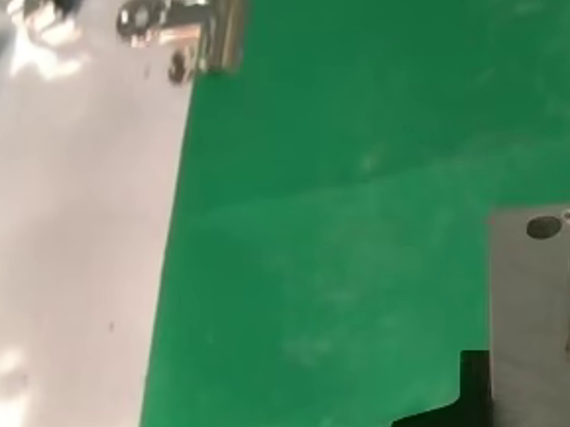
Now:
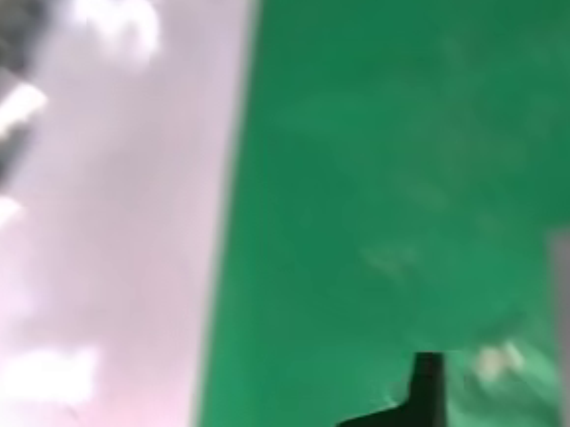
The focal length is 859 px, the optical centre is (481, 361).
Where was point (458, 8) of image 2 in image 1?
[373, 124]
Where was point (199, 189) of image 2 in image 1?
[132, 261]
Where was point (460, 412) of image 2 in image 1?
out of view
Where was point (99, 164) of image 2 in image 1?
[33, 232]
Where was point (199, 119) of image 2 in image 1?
[133, 192]
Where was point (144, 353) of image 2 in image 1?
[76, 418]
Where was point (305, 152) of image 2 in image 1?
[233, 248]
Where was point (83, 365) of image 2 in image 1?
out of view
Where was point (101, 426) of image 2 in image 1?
out of view
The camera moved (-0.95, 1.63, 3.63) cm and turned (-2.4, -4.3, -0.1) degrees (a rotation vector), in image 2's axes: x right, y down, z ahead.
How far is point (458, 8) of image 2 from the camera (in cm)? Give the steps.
Match in image 1: (373, 124)
Lens distortion: small
With the camera's turn undone = (373, 124) rotated by (2.4, 4.3, 0.1) degrees = (438, 86)
Disparity in y = 86 - 8 = 78 px
Pixels from centre = 86 - 361 = -275 px
Depth = (focal length × move down - pixels from centre × move ahead) / disparity = (859 × 1.63 - (-275) × 3.63) / 78 = (1400.17 - (-998.25)) / 78 = 2398.42 / 78 = 30.7 cm
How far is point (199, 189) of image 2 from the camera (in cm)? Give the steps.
Match in image 1: (132, 261)
Lens distortion: small
With the camera's turn undone = (132, 261) rotated by (2.4, 4.3, 0.1) degrees = (203, 227)
Disparity in y = 227 - 189 = 38 px
Pixels from centre = 227 - 361 = -134 px
Depth = (focal length × move down - pixels from centre × move ahead) / disparity = (859 × 1.63 - (-134) × 3.63) / 38 = (1400.17 - (-486.42)) / 38 = 1886.59 / 38 = 49.6 cm
